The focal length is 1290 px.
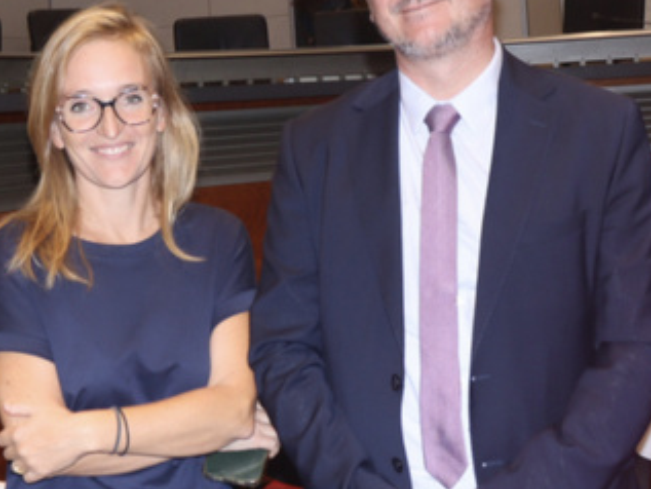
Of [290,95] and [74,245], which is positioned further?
[290,95]

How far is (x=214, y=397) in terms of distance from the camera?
194 cm

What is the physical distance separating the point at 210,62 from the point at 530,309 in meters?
3.10

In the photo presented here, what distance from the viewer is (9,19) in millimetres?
9646

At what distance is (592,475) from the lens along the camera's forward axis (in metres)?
1.86

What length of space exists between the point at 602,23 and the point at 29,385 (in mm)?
5342

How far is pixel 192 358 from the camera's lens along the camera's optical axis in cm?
200

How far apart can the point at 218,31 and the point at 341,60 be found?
1.17m

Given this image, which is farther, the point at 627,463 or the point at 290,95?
the point at 290,95

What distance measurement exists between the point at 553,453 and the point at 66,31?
979 mm

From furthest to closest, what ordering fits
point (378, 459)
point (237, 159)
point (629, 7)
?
point (629, 7), point (237, 159), point (378, 459)

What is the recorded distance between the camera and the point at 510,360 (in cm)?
191

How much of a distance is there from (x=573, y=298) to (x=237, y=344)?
0.51m

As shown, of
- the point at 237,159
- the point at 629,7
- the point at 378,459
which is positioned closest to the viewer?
the point at 378,459

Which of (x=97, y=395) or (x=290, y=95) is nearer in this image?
(x=97, y=395)

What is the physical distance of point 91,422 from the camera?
1843 mm

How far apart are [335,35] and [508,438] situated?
395 cm

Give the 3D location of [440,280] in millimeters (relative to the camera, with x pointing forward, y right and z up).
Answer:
(1955, 167, -53)

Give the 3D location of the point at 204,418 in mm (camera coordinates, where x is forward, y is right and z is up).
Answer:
(1908, -180, -257)

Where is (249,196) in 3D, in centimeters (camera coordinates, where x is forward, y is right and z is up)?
(486, -29, 18)

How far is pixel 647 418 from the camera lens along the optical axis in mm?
1910

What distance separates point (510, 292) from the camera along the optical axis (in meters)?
1.92

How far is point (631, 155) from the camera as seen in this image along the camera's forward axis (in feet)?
6.55
